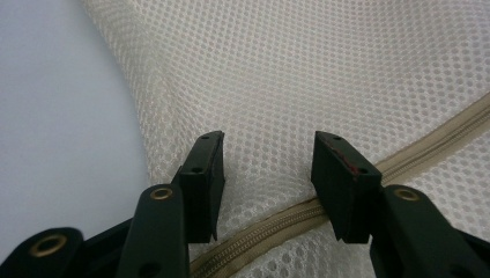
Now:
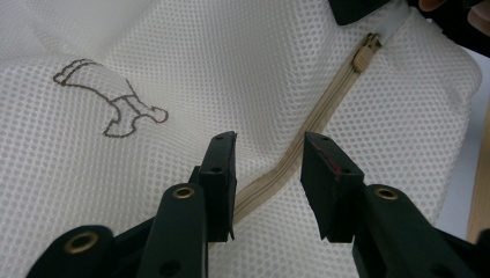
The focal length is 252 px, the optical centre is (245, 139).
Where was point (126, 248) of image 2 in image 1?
on the gripper
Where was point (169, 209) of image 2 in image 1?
on the gripper
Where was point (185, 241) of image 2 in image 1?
on the gripper
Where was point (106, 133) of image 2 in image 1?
moved
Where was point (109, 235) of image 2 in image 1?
on the gripper
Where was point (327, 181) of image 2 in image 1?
on the gripper
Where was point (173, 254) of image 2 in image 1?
on the gripper
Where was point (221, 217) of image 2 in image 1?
on the gripper
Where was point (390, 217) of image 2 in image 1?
on the gripper
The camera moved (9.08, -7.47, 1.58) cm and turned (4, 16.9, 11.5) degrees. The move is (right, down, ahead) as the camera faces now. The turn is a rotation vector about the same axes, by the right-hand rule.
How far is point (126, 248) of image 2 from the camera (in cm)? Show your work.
Match in image 1: it moves with the camera, so can't triangulate
Depth ≈ 6.1 cm
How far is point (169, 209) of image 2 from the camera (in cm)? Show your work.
Match in image 1: it moves with the camera, so can't triangulate
Depth ≈ 6.3 cm
